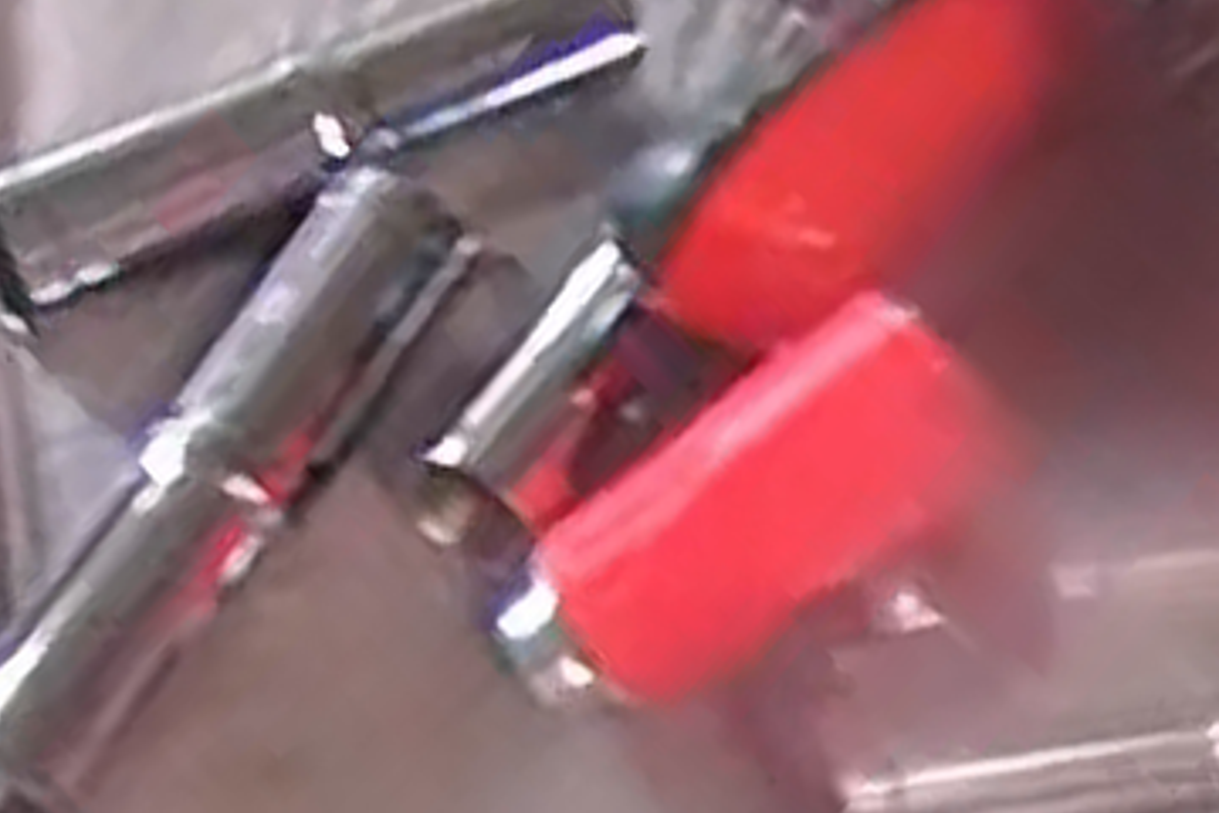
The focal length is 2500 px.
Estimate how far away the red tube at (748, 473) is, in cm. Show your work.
Opposite edges: (538, 683), (958, 355)
Physical size ≈ 7.8 cm
Size in the image = √((958 - 538)² + (683 - 355)²) = 533 px
Distance from the camera = focal length × physical size / size in the image = 2500 × 7.8 / 533 = 36.6 cm
